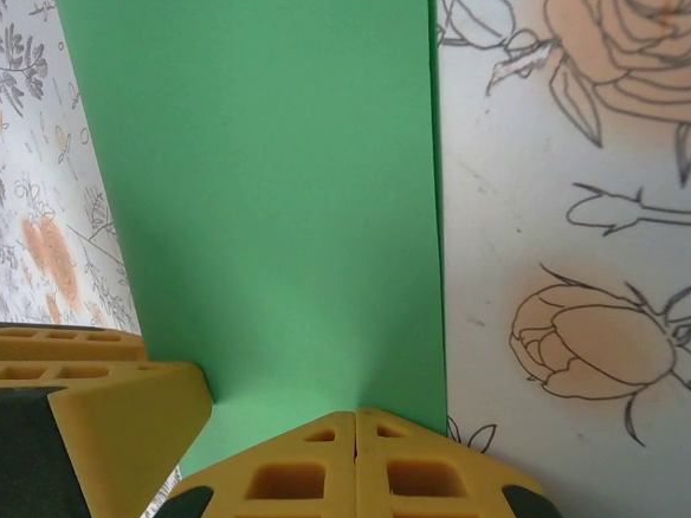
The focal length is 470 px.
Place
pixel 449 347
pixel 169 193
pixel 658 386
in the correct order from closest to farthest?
pixel 658 386 < pixel 449 347 < pixel 169 193

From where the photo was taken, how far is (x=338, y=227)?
81 mm

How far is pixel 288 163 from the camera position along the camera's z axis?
84 mm

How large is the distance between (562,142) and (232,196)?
0.07 meters

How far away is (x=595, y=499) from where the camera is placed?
2.45 inches

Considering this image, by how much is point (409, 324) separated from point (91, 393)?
0.07m

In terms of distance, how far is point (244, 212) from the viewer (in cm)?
9.6

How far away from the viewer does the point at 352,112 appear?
0.07m

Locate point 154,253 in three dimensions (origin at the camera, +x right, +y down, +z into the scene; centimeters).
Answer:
(-5.0, -0.1, 12.2)

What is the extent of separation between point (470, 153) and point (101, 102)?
9.6 cm

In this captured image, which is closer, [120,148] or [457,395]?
[457,395]

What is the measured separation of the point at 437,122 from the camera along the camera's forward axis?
63 millimetres

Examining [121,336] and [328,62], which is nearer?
[328,62]

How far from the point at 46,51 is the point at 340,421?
0.522 ft

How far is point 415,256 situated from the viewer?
0.236 ft

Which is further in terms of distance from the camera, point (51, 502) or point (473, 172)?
point (51, 502)

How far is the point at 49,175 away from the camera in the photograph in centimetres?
19.7

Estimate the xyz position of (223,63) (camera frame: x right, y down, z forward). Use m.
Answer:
(-0.023, -0.036, 0.087)

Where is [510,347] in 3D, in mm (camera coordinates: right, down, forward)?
(23, 12, 65)

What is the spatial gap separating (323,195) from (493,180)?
0.03m

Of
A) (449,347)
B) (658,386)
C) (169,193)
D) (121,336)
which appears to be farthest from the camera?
(121,336)

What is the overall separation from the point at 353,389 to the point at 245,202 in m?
0.04

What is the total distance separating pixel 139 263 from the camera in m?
0.12
